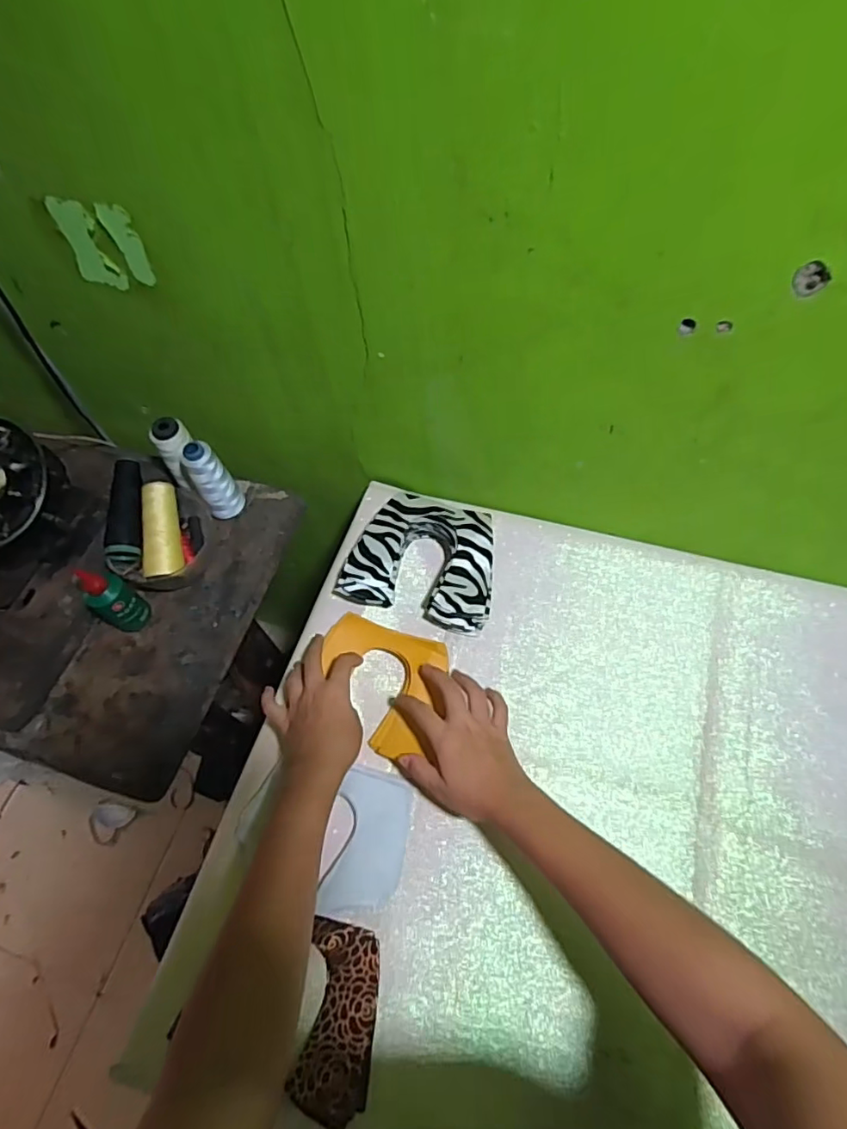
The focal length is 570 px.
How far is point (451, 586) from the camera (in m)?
0.61
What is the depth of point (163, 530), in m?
0.65
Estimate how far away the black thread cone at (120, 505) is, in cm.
64.9
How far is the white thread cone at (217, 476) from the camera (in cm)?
67.6
